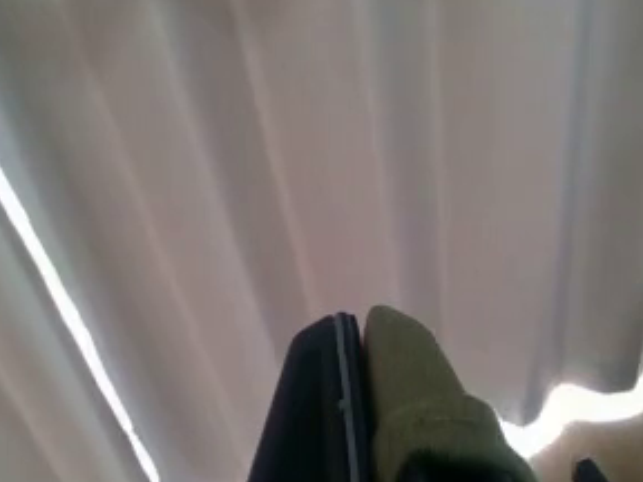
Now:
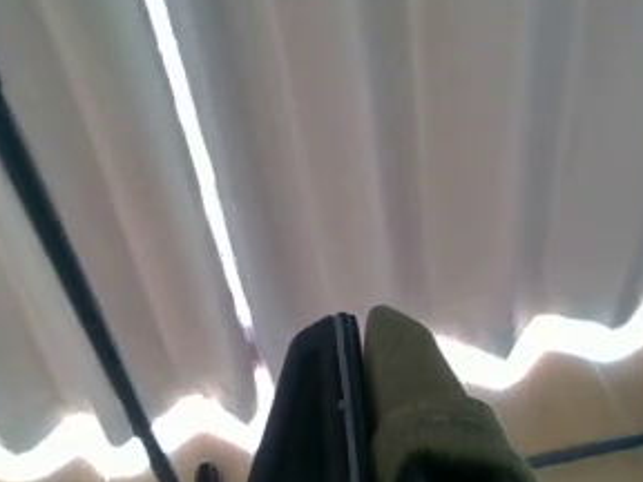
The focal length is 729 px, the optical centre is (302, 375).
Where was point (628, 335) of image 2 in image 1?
[539, 431]
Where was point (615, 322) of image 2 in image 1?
[524, 420]
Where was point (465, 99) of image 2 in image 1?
[333, 250]
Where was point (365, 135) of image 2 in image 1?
[239, 294]
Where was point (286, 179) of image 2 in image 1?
[166, 344]
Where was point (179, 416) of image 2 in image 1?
out of view
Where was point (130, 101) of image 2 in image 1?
out of view
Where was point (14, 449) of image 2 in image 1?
out of view
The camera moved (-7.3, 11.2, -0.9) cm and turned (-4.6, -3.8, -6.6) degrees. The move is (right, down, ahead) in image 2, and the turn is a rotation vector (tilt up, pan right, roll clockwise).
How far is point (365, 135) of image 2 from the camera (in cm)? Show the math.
In image 1: (239, 294)
Lens distortion: small
Without the rotation = (239, 294) rotated by (4.6, 3.8, 6.6) degrees = (300, 231)
Shift in y = 231 - 135 = 96 px
Pixels from centre = 231 - 375 = -144 px
Depth = (focal length * move down - pixels from centre * move ahead) / shift = (729 * 11.2 - (-144) * (-0.9)) / 96 = (8164.8 - 129.6) / 96 = 8035.2 / 96 = 83.7 cm
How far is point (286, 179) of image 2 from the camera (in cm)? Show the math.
In image 1: (166, 344)
Lens distortion: small
Without the rotation = (166, 344) rotated by (4.6, 3.8, 6.6) degrees = (222, 273)
Shift in y = 273 - 179 = 94 px
Pixels from centre = 273 - 375 = -102 px
Depth = (focal length * move down - pixels from centre * move ahead) / shift = (729 * 11.2 - (-102) * (-0.9)) / 94 = (8164.8 - 91.8) / 94 = 8073 / 94 = 85.9 cm
